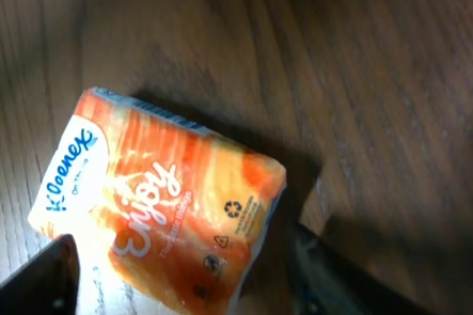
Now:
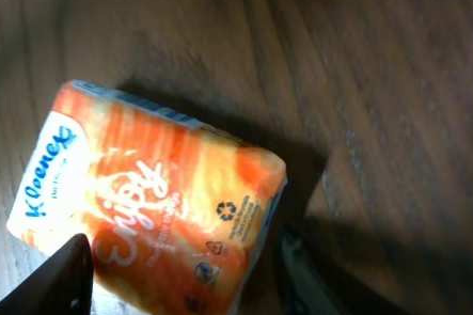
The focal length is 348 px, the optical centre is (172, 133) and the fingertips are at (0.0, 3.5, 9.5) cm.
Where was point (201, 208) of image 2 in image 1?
[210, 206]
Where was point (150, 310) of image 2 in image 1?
[160, 297]
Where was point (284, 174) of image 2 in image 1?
[284, 178]
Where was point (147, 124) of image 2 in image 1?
[163, 130]
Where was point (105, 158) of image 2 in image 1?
[123, 159]
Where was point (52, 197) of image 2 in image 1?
[73, 193]
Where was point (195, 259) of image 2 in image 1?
[204, 252]
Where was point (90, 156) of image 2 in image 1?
[109, 157]
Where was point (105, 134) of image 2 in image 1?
[123, 137]
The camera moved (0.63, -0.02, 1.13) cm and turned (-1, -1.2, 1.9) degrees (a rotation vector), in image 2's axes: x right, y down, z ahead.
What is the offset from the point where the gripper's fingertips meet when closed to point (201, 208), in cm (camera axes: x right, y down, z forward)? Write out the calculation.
Match in image 1: (210, 206)
Lens distortion: small
Corrected for the turn = (210, 206) rotated by (1, 1.2, -1.9) degrees = (220, 198)
Shift in x = 220 - 201 = 19 px
Pixels from centre = 220 - 172 = 48 px
Depth = (focal length * move right - pixels from centre * move ahead) / shift = (348 * 0.63 - 48 * 1.13) / 19 = (219.24 - 54.24) / 19 = 165 / 19 = 8.7 cm
Right of the camera = (x - centre x) * depth / focal length = (201 - 172) * 8.7 / 348 = 0.7 cm
Down from the camera = (y - centre y) * depth / focal length = (208 - 133) * 8.7 / 348 = 1.9 cm
From the fingertips = (right, down, depth) - fingertips = (0.7, 1.9, 8.7) - (0.0, 3.5, 9.5) = (0.7, -1.6, -0.8) cm
Between the fingers? maybe
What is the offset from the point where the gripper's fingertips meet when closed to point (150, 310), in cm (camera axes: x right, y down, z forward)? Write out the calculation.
Match in image 1: (160, 297)
Lens distortion: small
Corrected for the turn = (160, 297) rotated by (1, 1.2, -1.9) degrees = (173, 290)
Shift in x = 173 - 150 = 23 px
Pixels from centre = 173 - 172 = 1 px
Depth = (focal length * move right - pixels from centre * move ahead) / shift = (348 * 0.63 - 1 * 1.13) / 23 = (219.24 - 1.13) / 23 = 218.11 / 23 = 9.5 cm
Right of the camera = (x - centre x) * depth / focal length = (150 - 172) * 9.5 / 348 = -0.6 cm
Down from the camera = (y - centre y) * depth / focal length = (310 - 133) * 9.5 / 348 = 4.8 cm
From the fingertips = (right, down, depth) - fingertips = (-0.6, 4.8, 9.5) - (0.0, 3.5, 9.5) = (-0.6, 1.3, 0.0) cm
Between the fingers? maybe
